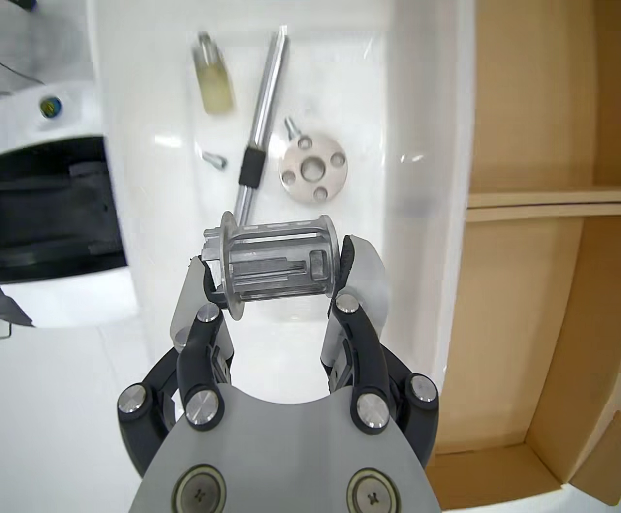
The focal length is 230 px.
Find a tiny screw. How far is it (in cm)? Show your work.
Position in the image: (215, 159)
Edges: (202, 153), (226, 166)
Apparent size = sqrt((226 - 202)**2 + (166 - 153)**2) = 27 px
Physical size ~ 2.4 cm
Distance from the camera = focal length * physical size / apparent size = 230 * 2.4 / 27 = 20.4 cm
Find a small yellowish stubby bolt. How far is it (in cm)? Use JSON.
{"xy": [213, 82], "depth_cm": 18.2}
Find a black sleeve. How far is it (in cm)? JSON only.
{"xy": [253, 167], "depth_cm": 20.0}
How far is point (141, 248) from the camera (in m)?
0.23
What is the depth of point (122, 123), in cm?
20.2
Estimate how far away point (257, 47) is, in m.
0.18
